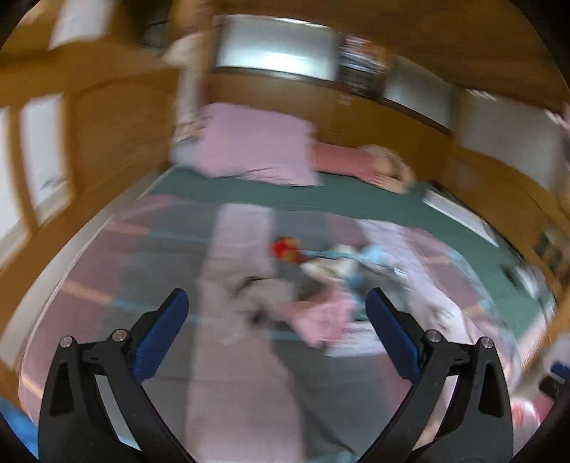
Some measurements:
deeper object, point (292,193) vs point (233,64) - Point (233,64).
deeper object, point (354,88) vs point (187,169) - Point (354,88).
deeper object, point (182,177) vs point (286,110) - Point (286,110).
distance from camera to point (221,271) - 37 centimetres.
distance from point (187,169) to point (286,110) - 75 centimetres.
